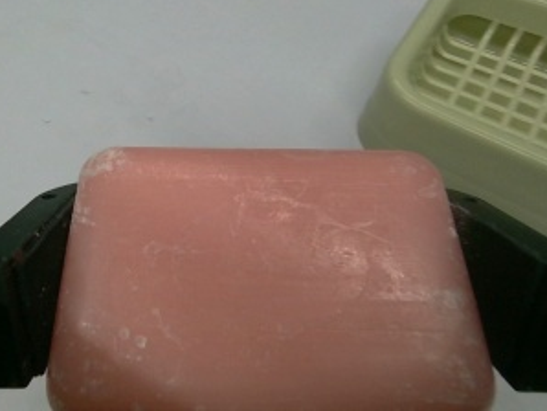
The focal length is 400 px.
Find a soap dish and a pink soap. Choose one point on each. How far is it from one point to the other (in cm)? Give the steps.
Soap dish: at (489, 101), depth ≈ 15.0 cm
Pink soap: at (267, 288), depth ≈ 6.8 cm
Gap across the image ≈ 10.7 cm
Depth gap = 15.0 - 6.8 = 8.2 cm
Straight-line distance = √(gap across the image² + depth gap²) = √(10.7² + 8.2²) = 13.5 cm
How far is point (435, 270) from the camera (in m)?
0.069
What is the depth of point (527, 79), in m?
0.155
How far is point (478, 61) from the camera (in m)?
0.162
